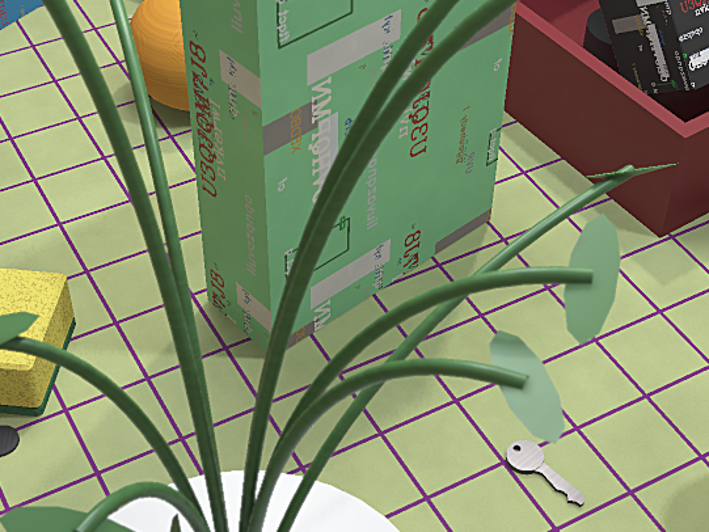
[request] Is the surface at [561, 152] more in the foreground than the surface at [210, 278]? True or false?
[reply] False.
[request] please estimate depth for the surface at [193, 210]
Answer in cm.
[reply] 75.6
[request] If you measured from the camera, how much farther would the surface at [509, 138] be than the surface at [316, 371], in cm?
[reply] 13.9
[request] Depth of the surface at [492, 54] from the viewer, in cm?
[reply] 65.9
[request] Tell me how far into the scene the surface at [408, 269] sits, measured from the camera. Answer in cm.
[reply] 72.0
